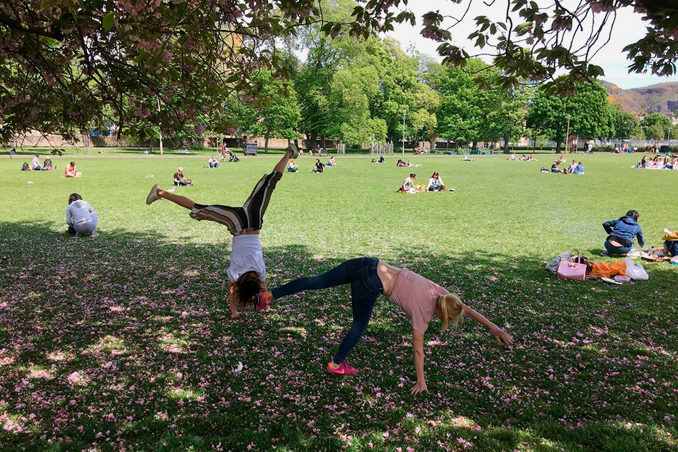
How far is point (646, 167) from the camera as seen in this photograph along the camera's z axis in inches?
1706

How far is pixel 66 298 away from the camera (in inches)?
315

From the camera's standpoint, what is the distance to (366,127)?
68500 mm

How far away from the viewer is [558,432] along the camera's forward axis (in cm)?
439

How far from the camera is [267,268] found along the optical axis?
10.2 metres

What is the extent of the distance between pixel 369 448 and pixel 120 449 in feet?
7.52

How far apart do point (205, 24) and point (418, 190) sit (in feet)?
59.9

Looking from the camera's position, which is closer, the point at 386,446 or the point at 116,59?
the point at 386,446

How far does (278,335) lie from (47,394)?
9.52 ft

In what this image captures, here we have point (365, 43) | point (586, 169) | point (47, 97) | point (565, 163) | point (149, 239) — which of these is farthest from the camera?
point (365, 43)

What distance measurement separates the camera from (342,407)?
15.8ft

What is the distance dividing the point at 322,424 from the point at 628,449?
2890 mm

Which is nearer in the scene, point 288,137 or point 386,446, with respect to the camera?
point 386,446

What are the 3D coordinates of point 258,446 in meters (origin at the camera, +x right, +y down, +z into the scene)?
(-0.75, 2.06, 4.11)

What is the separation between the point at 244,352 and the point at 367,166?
39.6m

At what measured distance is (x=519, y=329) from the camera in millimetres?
6973

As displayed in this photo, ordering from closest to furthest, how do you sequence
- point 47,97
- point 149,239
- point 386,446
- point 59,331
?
point 386,446, point 59,331, point 47,97, point 149,239

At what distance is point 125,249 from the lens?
1166cm

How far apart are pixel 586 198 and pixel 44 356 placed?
22833mm

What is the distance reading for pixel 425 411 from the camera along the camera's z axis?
4.76m

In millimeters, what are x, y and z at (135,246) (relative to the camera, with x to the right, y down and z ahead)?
(-5569, 556, 12023)

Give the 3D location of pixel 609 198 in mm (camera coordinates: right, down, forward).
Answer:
(13187, -1324, 21469)

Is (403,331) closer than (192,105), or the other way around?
(403,331)
